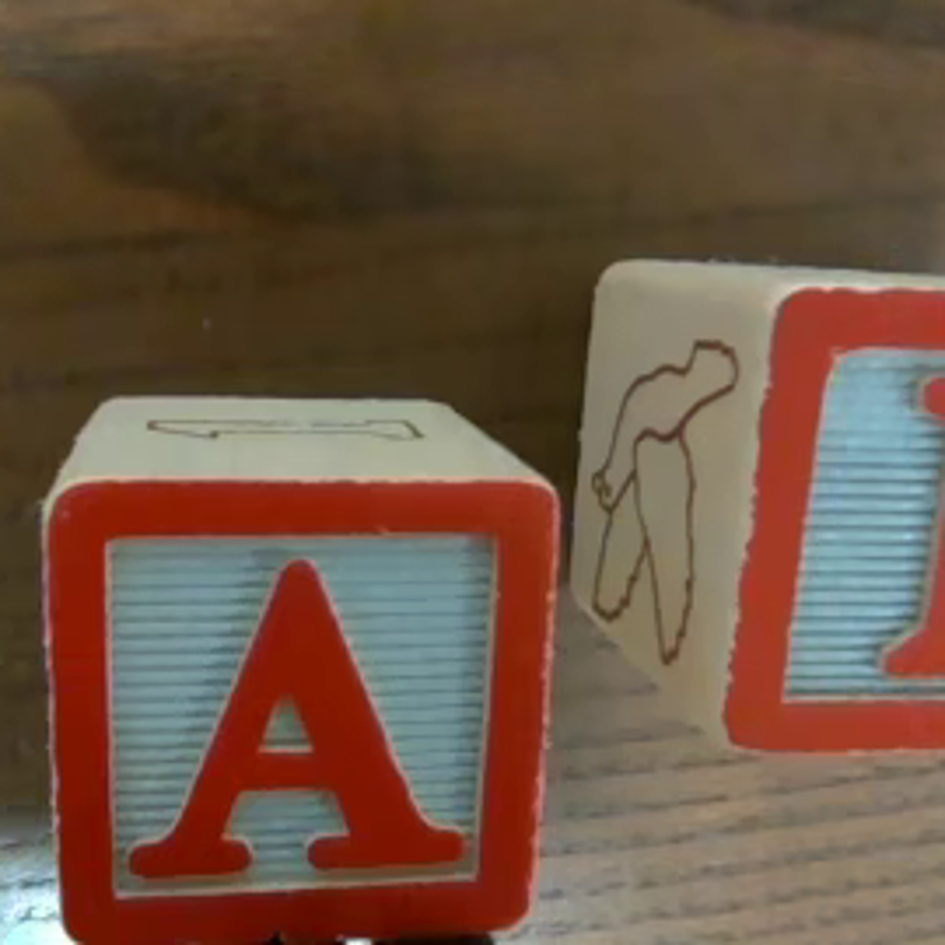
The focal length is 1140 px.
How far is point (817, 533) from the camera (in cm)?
7.0
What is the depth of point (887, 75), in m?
0.095
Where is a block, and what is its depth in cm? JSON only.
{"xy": [890, 446], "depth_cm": 7.0}
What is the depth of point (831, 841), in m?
0.112
